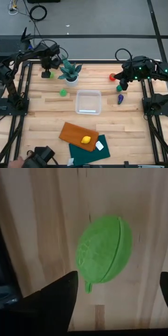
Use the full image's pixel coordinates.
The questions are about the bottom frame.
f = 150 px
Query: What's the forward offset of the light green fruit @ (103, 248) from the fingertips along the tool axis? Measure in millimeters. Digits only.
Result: 23
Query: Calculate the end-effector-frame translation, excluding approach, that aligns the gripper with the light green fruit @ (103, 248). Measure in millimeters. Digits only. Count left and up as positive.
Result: [13, 17]
